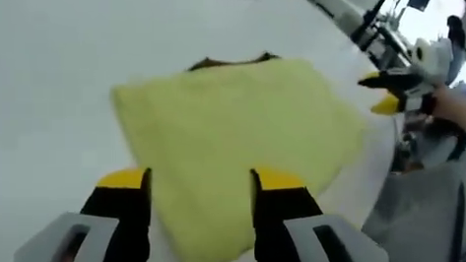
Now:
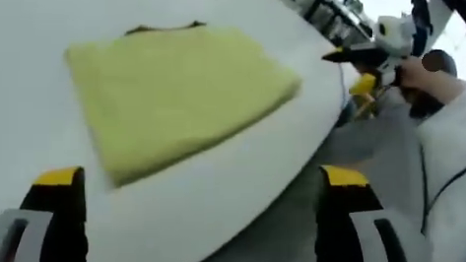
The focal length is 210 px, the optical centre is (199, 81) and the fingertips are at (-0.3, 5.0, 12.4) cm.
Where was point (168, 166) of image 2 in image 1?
[246, 248]
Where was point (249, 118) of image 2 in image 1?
[324, 179]
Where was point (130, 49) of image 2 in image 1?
[197, 93]
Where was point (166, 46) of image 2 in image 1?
[234, 87]
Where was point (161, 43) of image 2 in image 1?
[229, 83]
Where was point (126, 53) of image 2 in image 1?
[193, 100]
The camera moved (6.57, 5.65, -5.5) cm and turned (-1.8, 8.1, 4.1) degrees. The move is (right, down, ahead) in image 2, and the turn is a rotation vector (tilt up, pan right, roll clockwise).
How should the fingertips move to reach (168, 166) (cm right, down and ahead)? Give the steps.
In image 1: (246, 248)
Lens distortion: too large to triangulate
Depth by eye ≈ 20.5 cm
Right of the camera ≈ -3.2 cm
Down from the camera ≈ 8.9 cm
From the fingertips = (right, down, depth) - fingertips = (-3.2, 8.9, 20.5) - (-0.3, 5.0, 12.4) = (-2.9, 3.9, 8.1) cm
Would the fingertips close on that exact spot? no
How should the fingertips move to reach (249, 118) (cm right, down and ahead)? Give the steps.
In image 1: (324, 179)
Lens distortion: too large to triangulate
Depth by eye ≈ 28.8 cm
Right of the camera ≈ 7.2 cm
Down from the camera ≈ 5.2 cm
From the fingertips = (right, down, depth) - fingertips = (7.2, 5.2, 28.8) - (-0.3, 5.0, 12.4) = (7.5, 0.2, 16.4) cm
Would the fingertips close on that exact spot? no
